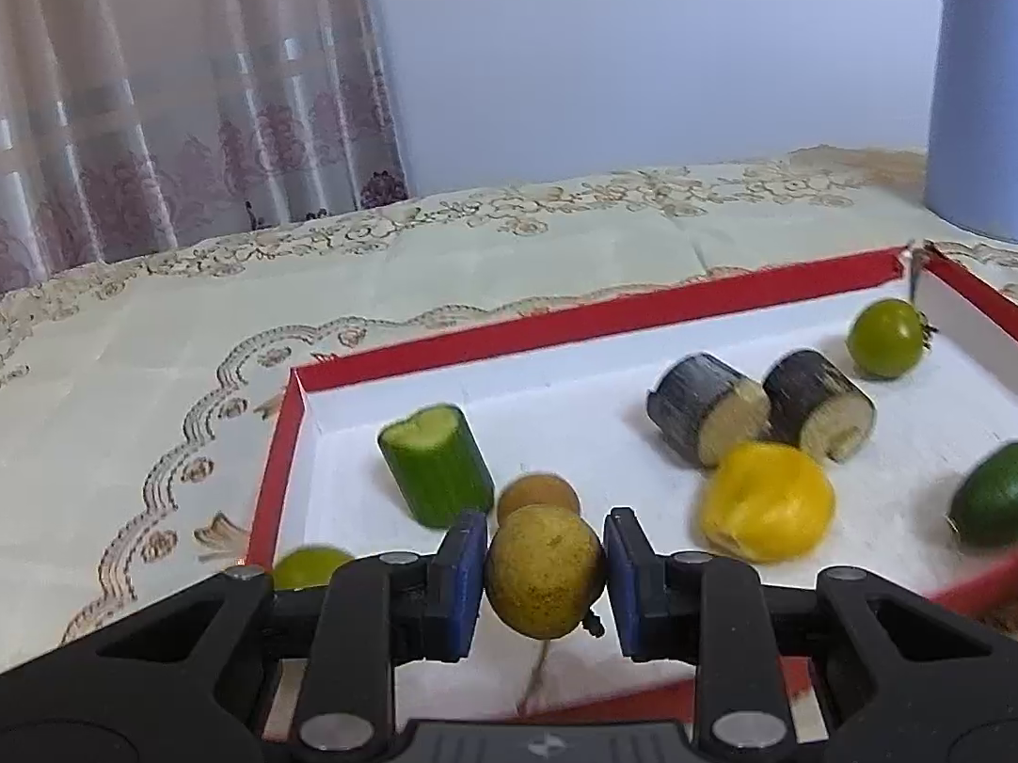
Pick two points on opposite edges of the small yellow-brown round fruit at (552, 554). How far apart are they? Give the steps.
Real size ≈ 2.6 cm
Opposite edges: (507, 624), (578, 516)
Size in the image = √((578 − 507)² + (624 − 516)²) = 129 px
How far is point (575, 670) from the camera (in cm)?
18.8
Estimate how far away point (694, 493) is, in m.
0.248
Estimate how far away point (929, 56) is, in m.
0.947
